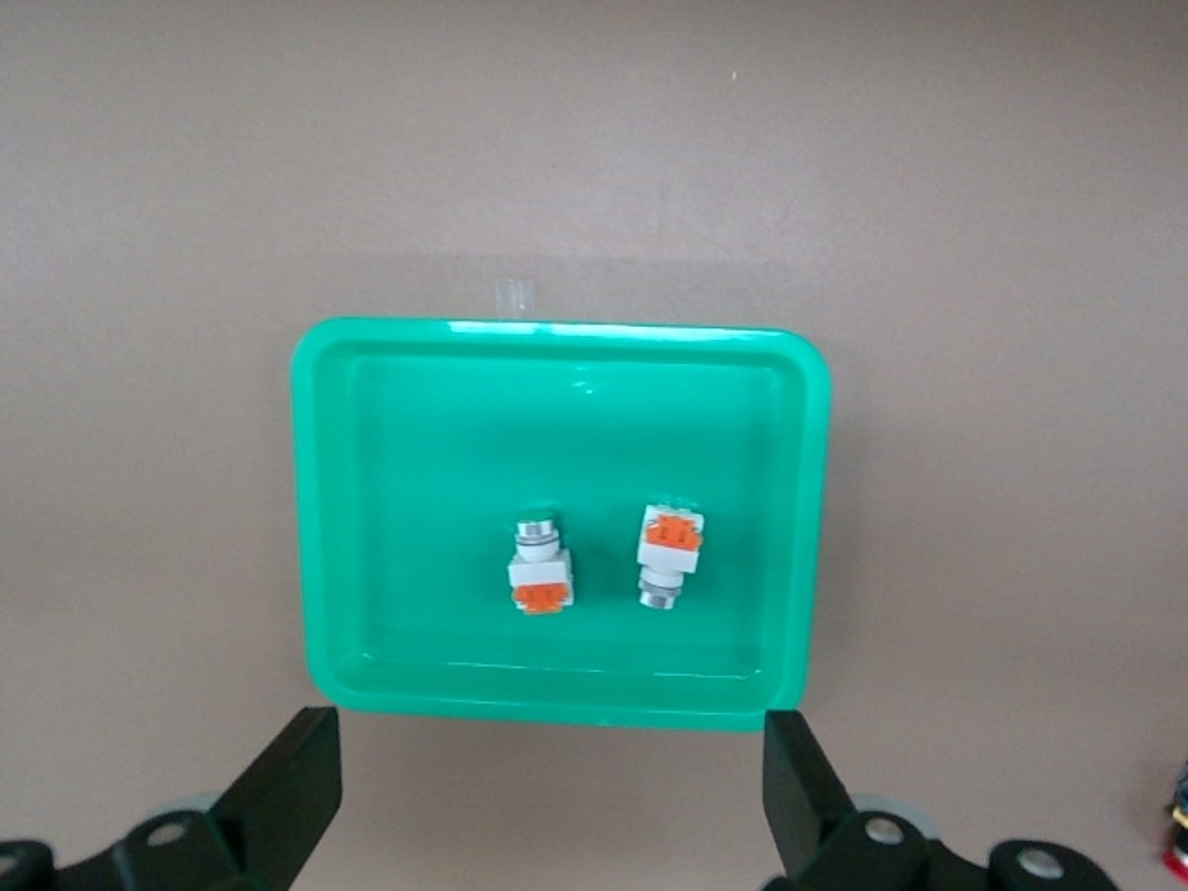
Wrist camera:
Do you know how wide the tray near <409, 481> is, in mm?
334 millimetres.
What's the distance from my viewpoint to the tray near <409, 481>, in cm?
48.8 centimetres.
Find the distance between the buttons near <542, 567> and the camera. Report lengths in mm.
464 millimetres.
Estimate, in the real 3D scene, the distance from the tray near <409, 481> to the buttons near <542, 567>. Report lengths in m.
0.110 metres.
